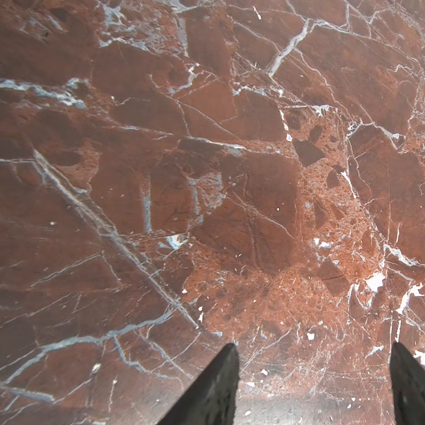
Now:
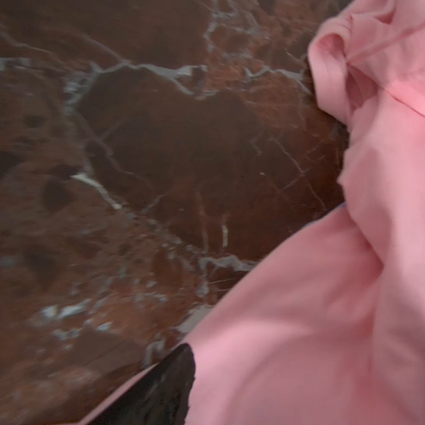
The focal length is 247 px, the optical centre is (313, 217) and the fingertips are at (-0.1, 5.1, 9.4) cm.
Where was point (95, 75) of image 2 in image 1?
[360, 125]
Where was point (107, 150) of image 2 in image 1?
[357, 164]
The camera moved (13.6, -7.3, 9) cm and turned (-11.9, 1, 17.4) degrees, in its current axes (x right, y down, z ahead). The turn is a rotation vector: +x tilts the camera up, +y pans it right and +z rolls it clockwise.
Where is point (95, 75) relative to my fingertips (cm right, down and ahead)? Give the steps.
Same point in image 1: (360, 125)
Lens distortion: small
Without the rotation = (360, 125) rotated by (11.9, -1, -17.4) degrees = (319, 51)
Parallax in x = 319 - 95 = 224 px
Pixels from centre = 319 - 313 = 6 px
Depth = (focal length * move right - pixels from centre * move ahead) / parallax = (247 * 13.6 - 6 * 9) / 224 = (3359.2 - 54) / 224 = 3305.2 / 224 = 14.8 cm
Right of the camera ≈ -13.1 cm
Down from the camera ≈ -7.9 cm
Offset = (right, down, depth) - fingertips = (-13.1, -7.9, 14.8) - (-0.1, 5.1, 9.4) = (-13.0, -13.0, 5.4) cm
Between the fingers? no
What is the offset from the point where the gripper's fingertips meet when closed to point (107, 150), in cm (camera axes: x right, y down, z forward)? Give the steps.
Same point in image 1: (357, 164)
Lens distortion: small
Without the rotation = (357, 164) rotated by (11.9, -1, -17.4) degrees = (328, 97)
Parallax in x = 328 - 107 = 221 px
Pixels from centre = 328 - 313 = 15 px
Depth = (focal length * move right - pixels from centre * move ahead) / parallax = (247 * 13.6 - 15 * 9) / 221 = (3359.2 - 135) / 221 = 3224.2 / 221 = 14.6 cm
Right of the camera ≈ -12.3 cm
Down from the camera ≈ -3.7 cm
Offset = (right, down, depth) - fingertips = (-12.3, -3.7, 14.6) - (-0.1, 5.1, 9.4) = (-12.2, -8.8, 5.2) cm
Between the fingers? no
